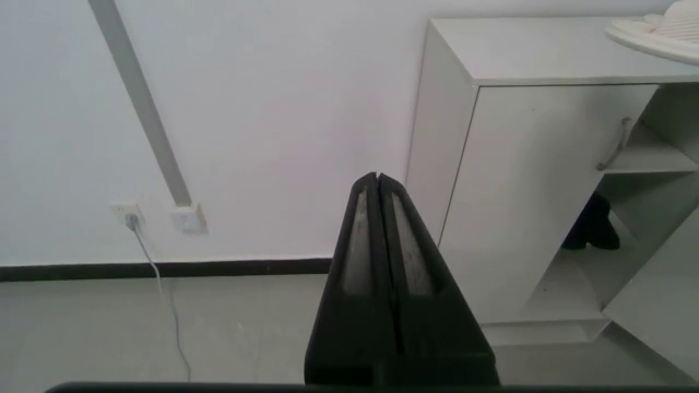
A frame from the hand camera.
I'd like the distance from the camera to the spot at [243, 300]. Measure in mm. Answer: 1122
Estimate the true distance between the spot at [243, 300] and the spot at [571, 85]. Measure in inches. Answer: 40.0
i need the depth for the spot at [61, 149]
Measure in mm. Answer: 830
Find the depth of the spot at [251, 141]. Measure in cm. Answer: 83.5
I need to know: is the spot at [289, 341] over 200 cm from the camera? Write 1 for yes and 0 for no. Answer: 0
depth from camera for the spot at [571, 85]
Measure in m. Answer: 0.456
